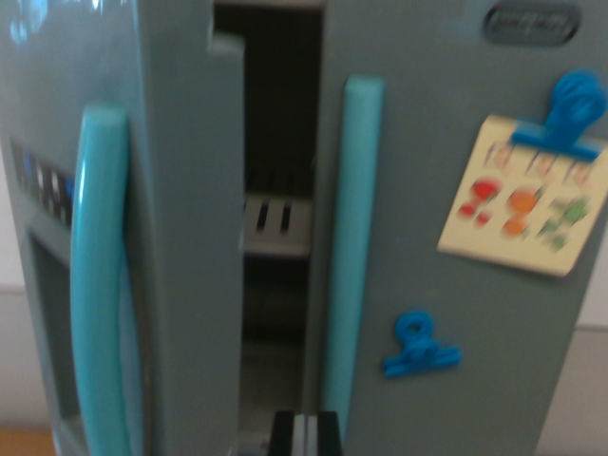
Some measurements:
**Question:** Distance of the point at column 50, row 182 from the lens in cm? Roughly is fine. Just the number.
**Answer:** 28

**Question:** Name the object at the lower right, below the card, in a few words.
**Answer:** a blue clip

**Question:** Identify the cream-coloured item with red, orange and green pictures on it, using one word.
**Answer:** Card

**Question:** distance from camera to the grey plastic toy fridge at column 457, row 314 in cm? Roughly is fine. Just the number.
**Answer:** 36

**Question:** How far into the scene is the point at column 549, row 69, counting from the camera in cm? Roughly is fine. Just the number.
**Answer:** 31

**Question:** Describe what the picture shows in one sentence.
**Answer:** A grey toy fridge with two turquoise handles stands with its left door ajar, and blue clips and a card with colourful pictures are on its right door.

